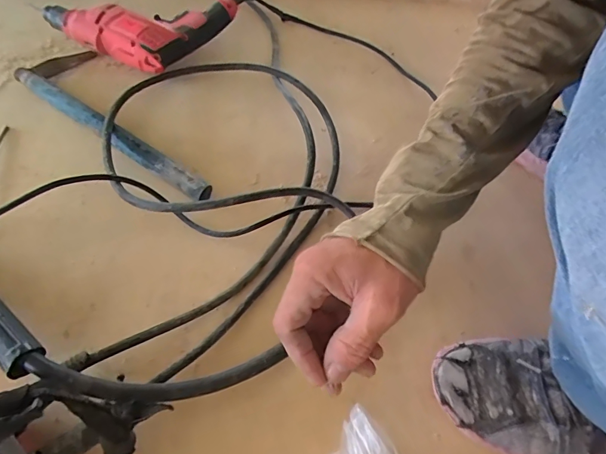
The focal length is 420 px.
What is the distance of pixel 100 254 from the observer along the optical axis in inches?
17.65

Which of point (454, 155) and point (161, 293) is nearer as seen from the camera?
point (454, 155)

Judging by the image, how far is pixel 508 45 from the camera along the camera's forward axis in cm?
30.6

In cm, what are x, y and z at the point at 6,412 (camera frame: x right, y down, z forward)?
(-16.5, 10.3, 23.1)

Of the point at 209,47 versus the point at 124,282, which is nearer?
the point at 124,282

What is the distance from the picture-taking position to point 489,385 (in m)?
0.38

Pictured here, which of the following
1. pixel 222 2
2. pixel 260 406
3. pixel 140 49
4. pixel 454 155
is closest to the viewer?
pixel 454 155

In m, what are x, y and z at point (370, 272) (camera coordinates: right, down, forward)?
(0.041, 0.028, 0.260)

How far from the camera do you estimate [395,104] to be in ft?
2.09

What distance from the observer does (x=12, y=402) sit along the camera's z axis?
235mm

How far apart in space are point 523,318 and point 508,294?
2.9cm

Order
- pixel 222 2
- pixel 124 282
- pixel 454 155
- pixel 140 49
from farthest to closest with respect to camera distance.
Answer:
pixel 222 2 → pixel 140 49 → pixel 124 282 → pixel 454 155

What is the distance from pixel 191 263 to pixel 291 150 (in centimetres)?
20.8

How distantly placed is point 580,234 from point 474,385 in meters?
0.29

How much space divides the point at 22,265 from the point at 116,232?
3.84 inches

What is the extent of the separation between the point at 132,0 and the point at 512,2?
680mm

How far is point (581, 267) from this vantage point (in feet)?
0.42

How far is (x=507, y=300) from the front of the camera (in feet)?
1.59

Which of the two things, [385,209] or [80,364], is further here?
[80,364]

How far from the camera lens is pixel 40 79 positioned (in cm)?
54.9

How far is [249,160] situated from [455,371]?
341 millimetres

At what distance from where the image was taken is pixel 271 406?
1.295 feet

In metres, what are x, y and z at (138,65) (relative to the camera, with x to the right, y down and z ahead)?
(-0.234, -0.230, 0.594)
